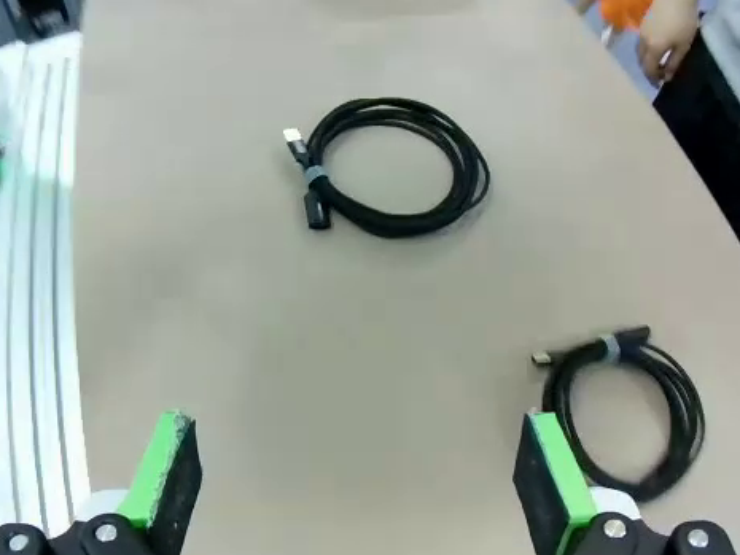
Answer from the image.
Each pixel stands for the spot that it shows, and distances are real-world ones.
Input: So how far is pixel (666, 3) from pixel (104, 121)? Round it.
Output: 75 centimetres.
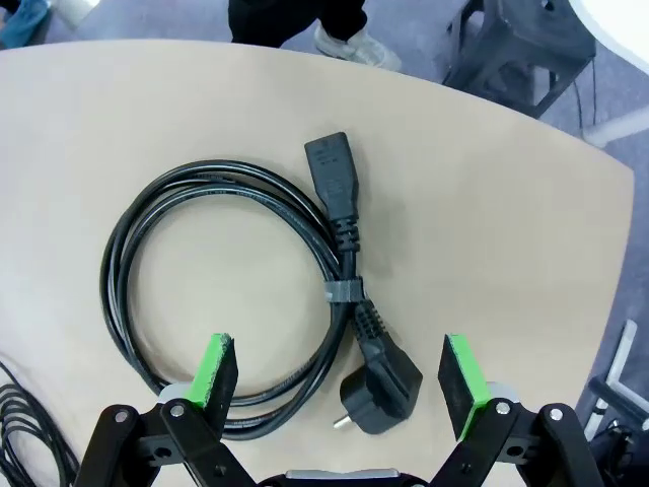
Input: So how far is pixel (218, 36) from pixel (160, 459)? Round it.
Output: 127 centimetres.
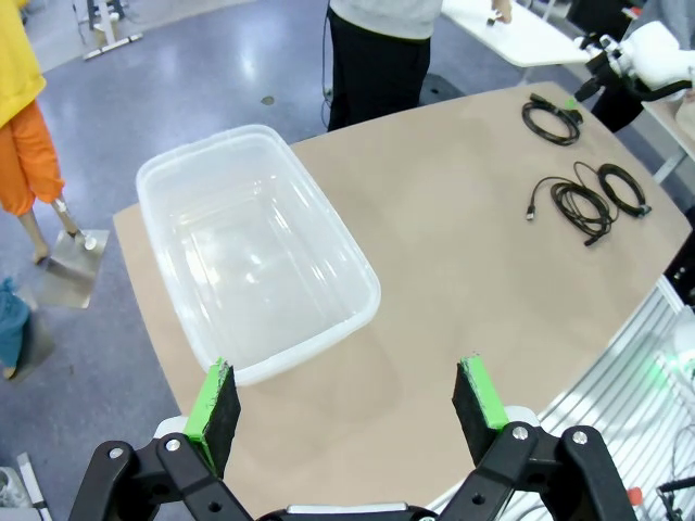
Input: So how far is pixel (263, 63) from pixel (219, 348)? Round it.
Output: 236 centimetres.
